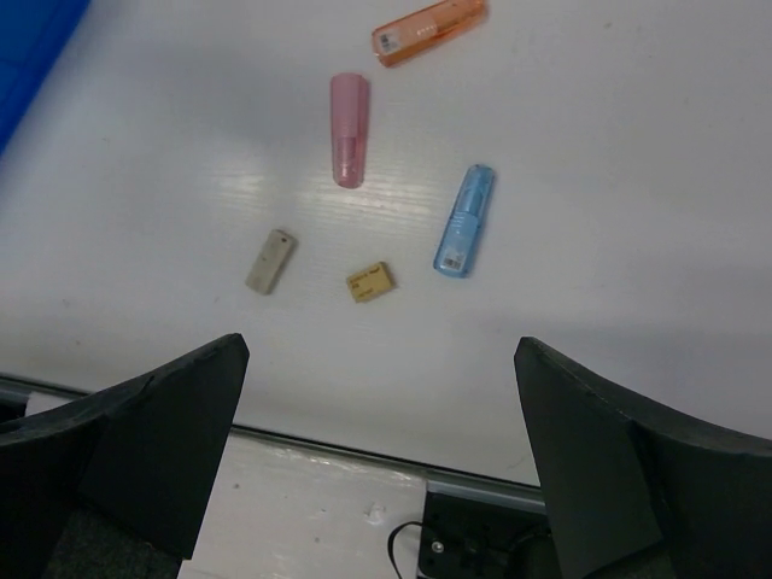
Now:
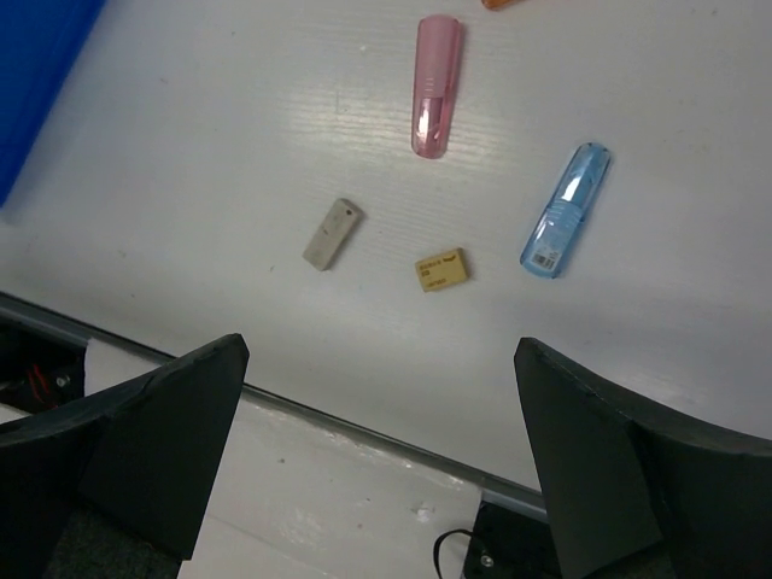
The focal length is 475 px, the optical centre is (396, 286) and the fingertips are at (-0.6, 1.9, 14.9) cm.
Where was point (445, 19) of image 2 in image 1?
[352, 76]
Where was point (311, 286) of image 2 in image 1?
[255, 311]
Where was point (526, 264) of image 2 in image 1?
[439, 268]
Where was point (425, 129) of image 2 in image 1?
[344, 164]
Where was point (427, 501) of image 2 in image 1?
[378, 501]
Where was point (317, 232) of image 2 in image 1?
[257, 260]
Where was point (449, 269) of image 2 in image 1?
[375, 280]
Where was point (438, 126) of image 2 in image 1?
[354, 160]
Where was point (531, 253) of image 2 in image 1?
[441, 258]
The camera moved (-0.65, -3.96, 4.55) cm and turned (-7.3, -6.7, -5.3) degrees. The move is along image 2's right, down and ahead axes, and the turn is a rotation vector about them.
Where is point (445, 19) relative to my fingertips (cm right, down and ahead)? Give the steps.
In image 1: (352, 76)
Lens distortion: small
Without the rotation = (352, 76) rotated by (7.3, 6.7, 5.3) degrees = (430, -1)
Disparity in y = -1 − 19 = -20 px
Pixels from centre = -1 − 286 = -287 px
Depth = (focal length × move down − pixels from centre × move ahead) ÷ disparity = (475 × (-3.96) − (-287) × 4.55) ÷ (-20) = (-1881 − (-1305.85)) ÷ (-20) = -575.15 ÷ (-20) = 28.8 cm
Right of the camera = (x − centre x) × depth ÷ focal length = (445 − 396) × 28.8 ÷ 475 = 3.0 cm
Down from the camera = (y − centre y) × depth ÷ focal length = (19 − 286) × 28.8 ÷ 475 = -16.2 cm
From the fingertips = (right, down, depth) − fingertips = (3.0, -16.2, 28.8) − (-0.6, 1.9, 14.9) = (3.6, -18.1, 13.9) cm
If I closed now, would that point be between the fingertips? no
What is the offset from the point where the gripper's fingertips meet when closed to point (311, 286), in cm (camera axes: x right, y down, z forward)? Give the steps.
In image 1: (255, 311)
Lens distortion: small
Without the rotation = (255, 311) rotated by (7.3, 6.7, 5.3) degrees = (314, 240)
Disparity in y = 240 − 286 = -46 px
Pixels from centre = 240 − 286 = -46 px
Depth = (focal length × move down − pixels from centre × move ahead) ÷ disparity = (475 × (-3.96) − (-46) × 4.55) ÷ (-46) = (-1881 − (-209.3)) ÷ (-46) = -1671.7 ÷ (-46) = 36.3 cm
Right of the camera = (x − centre x) × depth ÷ focal length = (311 − 396) × 36.3 ÷ 475 = -6.5 cm
Down from the camera = (y − centre y) × depth ÷ focal length = (286 − 286) × 36.3 ÷ 475 = 0.0 cm
From the fingertips = (right, down, depth) − fingertips = (-6.5, 0.0, 36.3) − (-0.6, 1.9, 14.9) = (-5.9, -1.9, 21.4) cm
If I closed now, would that point be between the fingertips? no
